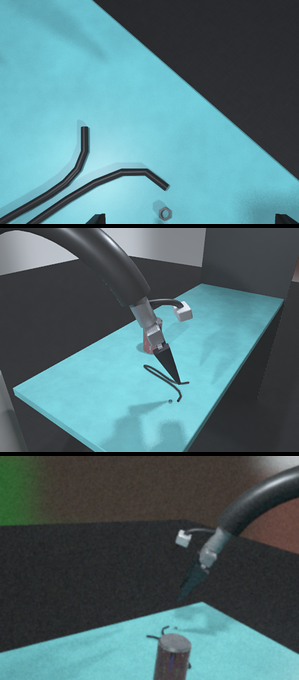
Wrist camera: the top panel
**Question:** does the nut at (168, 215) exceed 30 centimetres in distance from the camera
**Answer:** no

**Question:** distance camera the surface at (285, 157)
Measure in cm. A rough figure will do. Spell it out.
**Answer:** ninety-eight centimetres

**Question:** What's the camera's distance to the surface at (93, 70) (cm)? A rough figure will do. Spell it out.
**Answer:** twenty-seven centimetres

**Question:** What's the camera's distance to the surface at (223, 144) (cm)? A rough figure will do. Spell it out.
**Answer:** twenty-five centimetres

